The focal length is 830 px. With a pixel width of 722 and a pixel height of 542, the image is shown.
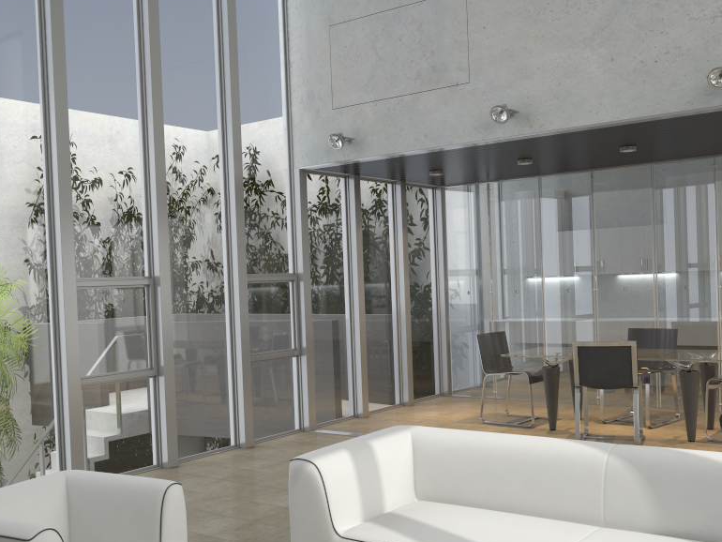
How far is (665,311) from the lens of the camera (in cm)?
901

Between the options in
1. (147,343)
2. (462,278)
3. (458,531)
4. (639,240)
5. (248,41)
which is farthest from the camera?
(462,278)

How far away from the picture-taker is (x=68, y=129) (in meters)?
6.40

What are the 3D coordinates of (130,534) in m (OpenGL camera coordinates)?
(-0.96, -1.10, -3.45)

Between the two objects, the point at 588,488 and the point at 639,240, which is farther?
the point at 639,240

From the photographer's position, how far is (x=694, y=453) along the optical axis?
11.8 feet

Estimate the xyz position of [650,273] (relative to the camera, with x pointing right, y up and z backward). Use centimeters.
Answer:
(319, -3, -911)

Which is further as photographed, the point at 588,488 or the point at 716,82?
the point at 716,82

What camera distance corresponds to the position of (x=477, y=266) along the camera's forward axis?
10375 mm

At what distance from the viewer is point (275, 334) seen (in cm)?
828

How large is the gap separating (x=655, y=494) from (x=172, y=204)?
5.00 meters

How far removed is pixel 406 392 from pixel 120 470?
4049 millimetres

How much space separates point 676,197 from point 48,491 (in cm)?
735

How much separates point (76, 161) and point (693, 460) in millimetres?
5028

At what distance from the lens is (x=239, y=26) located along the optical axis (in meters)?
8.06

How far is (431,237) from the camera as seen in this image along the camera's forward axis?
35.0ft

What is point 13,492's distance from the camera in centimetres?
346

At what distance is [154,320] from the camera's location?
278 inches

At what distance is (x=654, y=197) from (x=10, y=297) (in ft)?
21.6

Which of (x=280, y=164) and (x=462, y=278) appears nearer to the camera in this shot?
(x=280, y=164)

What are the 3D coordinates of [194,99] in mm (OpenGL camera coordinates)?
(-1495, 1536, -7565)

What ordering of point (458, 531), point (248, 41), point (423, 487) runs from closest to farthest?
1. point (458, 531)
2. point (423, 487)
3. point (248, 41)

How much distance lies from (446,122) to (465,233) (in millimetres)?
3220
